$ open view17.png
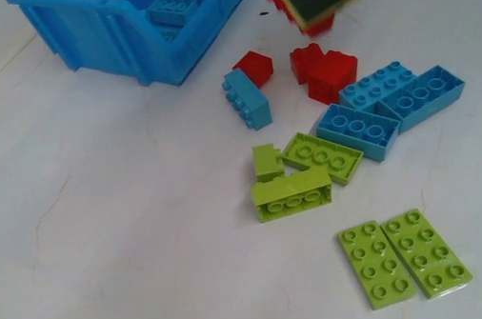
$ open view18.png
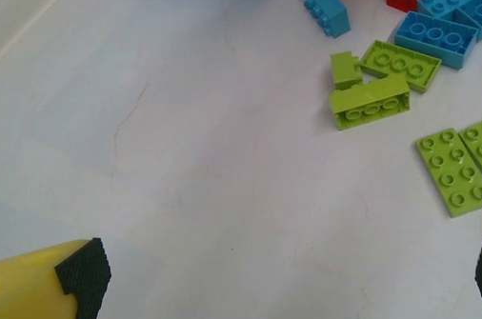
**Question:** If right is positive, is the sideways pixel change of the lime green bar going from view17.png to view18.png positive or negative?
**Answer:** Positive.

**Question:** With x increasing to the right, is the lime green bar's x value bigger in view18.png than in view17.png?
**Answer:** Yes.

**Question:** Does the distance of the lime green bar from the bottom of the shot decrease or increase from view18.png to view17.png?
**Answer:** Decrease.

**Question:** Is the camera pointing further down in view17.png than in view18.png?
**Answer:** No.

